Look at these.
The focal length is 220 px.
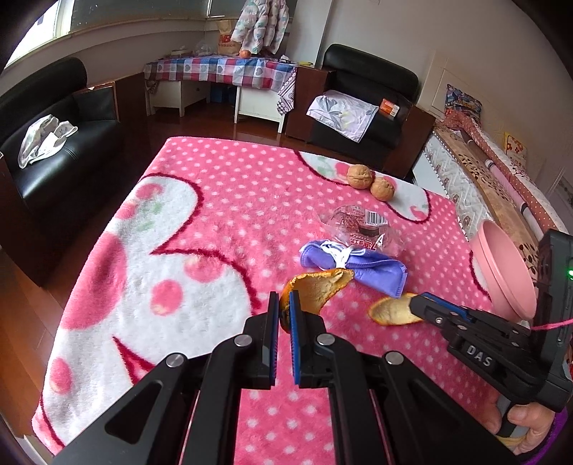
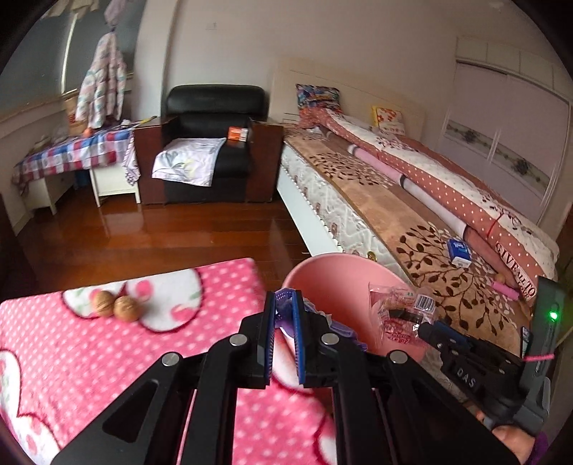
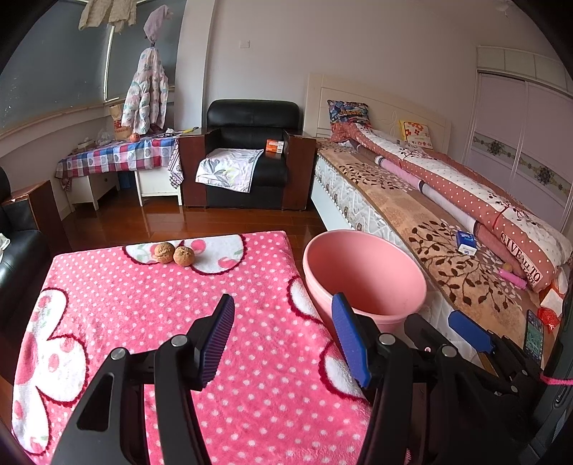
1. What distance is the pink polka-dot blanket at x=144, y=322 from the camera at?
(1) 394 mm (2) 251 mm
2
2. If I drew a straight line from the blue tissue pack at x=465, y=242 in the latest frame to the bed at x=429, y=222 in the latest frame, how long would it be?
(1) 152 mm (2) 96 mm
1
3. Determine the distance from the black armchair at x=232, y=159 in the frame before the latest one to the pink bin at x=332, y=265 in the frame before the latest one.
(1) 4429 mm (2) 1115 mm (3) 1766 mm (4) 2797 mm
2
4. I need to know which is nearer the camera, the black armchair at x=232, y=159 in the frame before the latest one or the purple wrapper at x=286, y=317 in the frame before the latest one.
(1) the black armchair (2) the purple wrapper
2
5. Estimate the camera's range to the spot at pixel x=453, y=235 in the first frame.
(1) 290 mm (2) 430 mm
1
